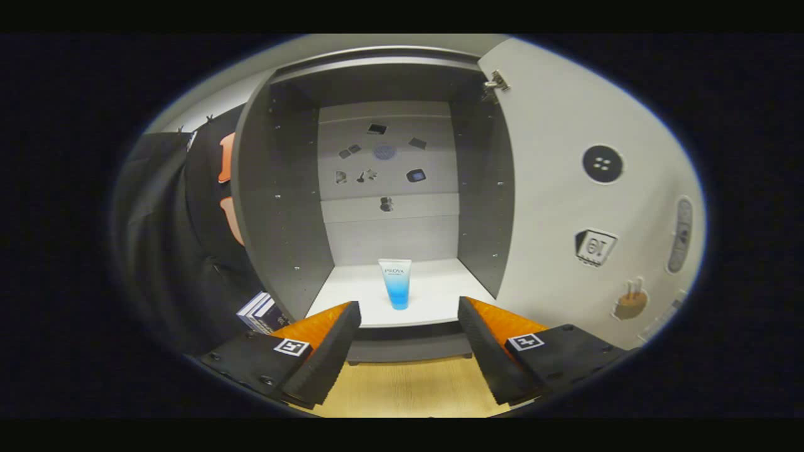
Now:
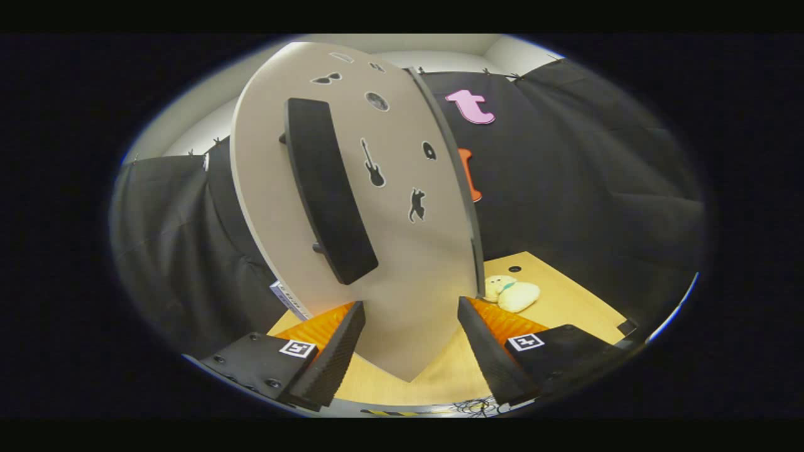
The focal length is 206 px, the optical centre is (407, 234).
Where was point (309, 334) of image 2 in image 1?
on the gripper
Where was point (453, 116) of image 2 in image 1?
hidden
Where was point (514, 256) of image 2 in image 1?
hidden
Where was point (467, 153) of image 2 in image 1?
hidden
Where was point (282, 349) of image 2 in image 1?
on the gripper
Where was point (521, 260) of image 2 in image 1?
hidden
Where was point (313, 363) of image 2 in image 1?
on the gripper
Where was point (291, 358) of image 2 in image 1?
on the gripper
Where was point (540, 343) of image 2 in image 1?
on the gripper
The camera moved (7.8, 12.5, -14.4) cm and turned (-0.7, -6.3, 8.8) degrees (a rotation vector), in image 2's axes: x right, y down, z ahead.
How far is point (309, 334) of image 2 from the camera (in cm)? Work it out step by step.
Match in image 1: it moves with the camera, so can't triangulate
Depth ≈ 9.2 cm
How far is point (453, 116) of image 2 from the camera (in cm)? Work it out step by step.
Match in image 1: hidden, so can't triangulate
Depth ≈ 76.6 cm
